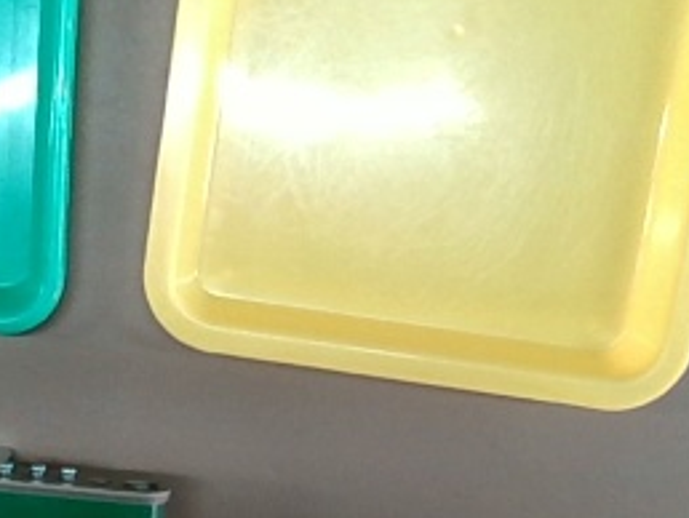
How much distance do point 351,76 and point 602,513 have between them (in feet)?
0.84

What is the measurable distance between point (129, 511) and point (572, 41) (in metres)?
0.31

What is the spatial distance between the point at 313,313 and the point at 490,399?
100 millimetres

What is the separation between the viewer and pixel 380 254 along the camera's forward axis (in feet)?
1.71

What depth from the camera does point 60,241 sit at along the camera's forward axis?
1.613ft

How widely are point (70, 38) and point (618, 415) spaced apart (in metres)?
0.33

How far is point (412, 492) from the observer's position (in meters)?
0.53

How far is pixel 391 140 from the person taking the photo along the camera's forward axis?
519mm

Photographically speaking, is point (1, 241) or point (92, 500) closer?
point (92, 500)

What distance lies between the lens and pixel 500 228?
20.74 inches

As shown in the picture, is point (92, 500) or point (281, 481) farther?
point (281, 481)

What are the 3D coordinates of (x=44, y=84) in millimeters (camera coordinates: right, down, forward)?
(-146, -85, 498)

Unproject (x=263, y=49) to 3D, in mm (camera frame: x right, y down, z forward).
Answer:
(-41, -101, 510)

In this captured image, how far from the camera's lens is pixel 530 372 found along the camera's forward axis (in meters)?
0.51

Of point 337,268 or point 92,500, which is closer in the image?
point 92,500

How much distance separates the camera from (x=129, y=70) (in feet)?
1.66

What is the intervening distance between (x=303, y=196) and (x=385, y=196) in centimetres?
4.1

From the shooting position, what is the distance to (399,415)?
0.53 m

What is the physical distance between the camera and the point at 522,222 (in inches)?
20.77

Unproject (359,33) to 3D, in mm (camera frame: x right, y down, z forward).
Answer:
(6, -108, 515)

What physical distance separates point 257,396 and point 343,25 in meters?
0.19
